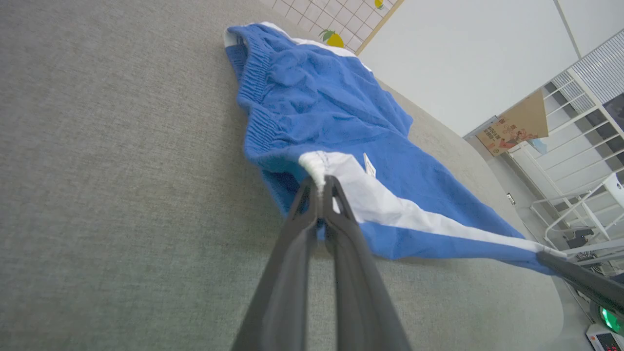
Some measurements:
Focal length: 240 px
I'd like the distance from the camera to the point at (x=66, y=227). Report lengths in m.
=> Estimated at 0.102 m.
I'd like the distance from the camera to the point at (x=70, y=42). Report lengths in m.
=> Estimated at 0.141 m.
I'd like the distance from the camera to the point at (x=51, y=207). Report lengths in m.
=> Estimated at 0.102 m.
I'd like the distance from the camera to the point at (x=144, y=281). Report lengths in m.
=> Estimated at 0.111 m.
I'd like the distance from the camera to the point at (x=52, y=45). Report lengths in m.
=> Estimated at 0.133 m.
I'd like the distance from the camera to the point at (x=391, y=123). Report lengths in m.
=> Estimated at 0.331 m.
